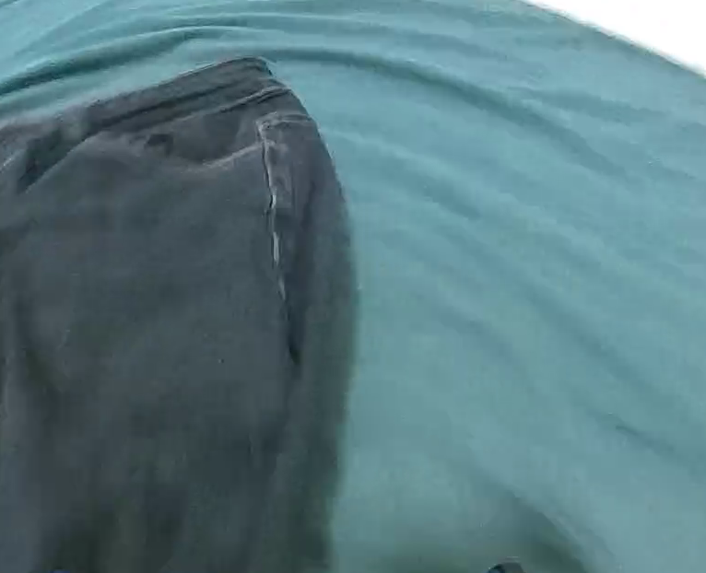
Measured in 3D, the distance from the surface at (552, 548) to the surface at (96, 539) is 18.7 centimetres.
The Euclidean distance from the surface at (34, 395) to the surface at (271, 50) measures 34.9 centimetres.
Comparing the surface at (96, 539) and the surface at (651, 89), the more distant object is the surface at (651, 89).
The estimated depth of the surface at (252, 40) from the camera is 45.5 centimetres.
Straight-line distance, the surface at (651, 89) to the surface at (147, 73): 51.7 centimetres.
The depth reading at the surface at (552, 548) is 21.7 centimetres.
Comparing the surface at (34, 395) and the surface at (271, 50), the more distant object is the surface at (271, 50).
